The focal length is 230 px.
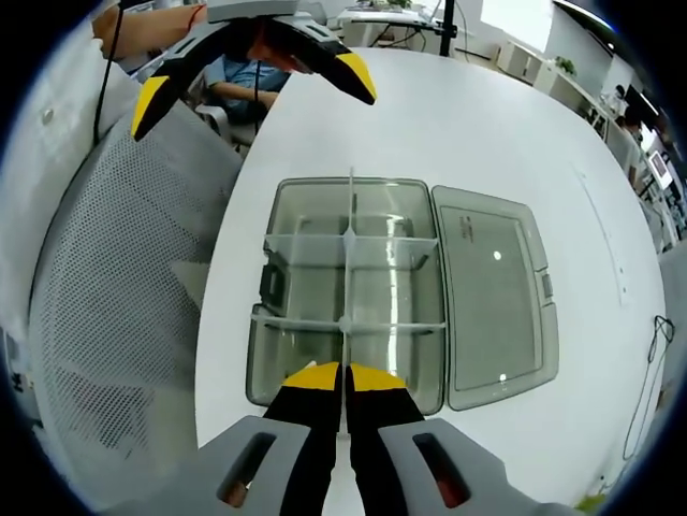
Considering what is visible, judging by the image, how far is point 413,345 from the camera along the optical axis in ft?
0.510

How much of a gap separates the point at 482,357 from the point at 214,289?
0.742 ft

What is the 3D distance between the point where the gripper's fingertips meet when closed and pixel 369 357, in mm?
34

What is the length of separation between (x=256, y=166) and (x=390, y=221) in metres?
0.172

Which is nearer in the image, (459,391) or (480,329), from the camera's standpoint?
(459,391)

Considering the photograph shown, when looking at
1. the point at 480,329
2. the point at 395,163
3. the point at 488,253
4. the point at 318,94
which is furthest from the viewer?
the point at 318,94

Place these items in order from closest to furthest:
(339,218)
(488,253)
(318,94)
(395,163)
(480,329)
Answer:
(480,329), (488,253), (339,218), (395,163), (318,94)

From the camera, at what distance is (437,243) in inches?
5.46

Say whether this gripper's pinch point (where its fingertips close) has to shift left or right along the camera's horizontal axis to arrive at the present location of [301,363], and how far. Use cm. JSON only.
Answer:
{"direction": "left", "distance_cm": 3.6}

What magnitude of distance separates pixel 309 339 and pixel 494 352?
0.139 meters

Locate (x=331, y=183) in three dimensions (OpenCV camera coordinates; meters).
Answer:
(-0.010, -0.060, 0.164)

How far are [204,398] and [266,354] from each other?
9.0 cm

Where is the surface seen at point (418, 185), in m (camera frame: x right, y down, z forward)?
(0.055, -0.058, 0.157)

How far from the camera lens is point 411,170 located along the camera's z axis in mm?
222

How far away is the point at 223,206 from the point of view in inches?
9.29

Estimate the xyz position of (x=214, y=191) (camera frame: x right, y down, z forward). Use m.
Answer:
(-0.149, -0.082, 0.222)

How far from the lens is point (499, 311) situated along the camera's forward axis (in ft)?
0.462

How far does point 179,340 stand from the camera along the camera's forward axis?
0.167 m

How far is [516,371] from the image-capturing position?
0.393 feet

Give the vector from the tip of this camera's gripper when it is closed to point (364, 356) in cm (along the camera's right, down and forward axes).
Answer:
(1.1, 0.6, 3.1)

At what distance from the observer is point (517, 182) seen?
0.215m

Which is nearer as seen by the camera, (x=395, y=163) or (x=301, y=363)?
(x=301, y=363)

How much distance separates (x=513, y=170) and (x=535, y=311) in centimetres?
19.6

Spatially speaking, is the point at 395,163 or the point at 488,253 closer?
the point at 488,253

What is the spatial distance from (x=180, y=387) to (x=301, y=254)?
174mm

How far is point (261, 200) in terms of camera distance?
0.714ft

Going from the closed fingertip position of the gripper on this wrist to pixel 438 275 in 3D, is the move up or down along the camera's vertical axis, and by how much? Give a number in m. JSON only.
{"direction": "up", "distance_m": 0.054}
